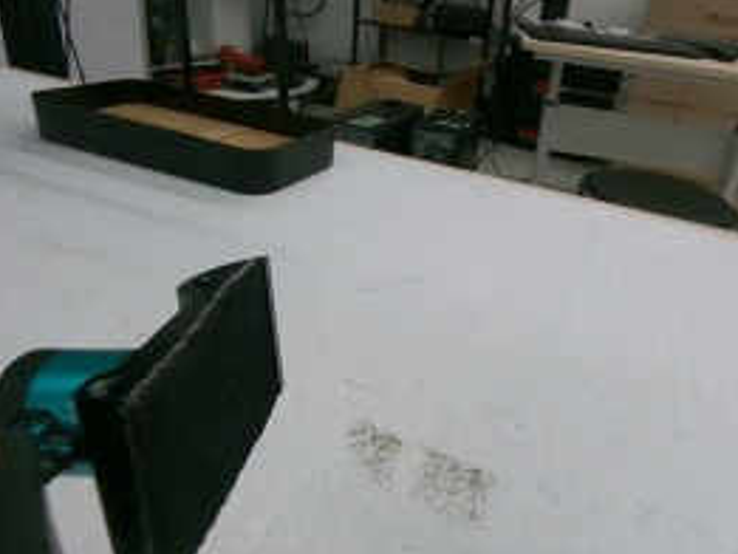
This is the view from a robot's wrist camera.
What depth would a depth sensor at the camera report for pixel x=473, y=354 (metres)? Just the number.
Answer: 0.253
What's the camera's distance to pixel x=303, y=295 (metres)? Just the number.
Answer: 0.289
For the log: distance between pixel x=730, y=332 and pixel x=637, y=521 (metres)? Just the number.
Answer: 0.144
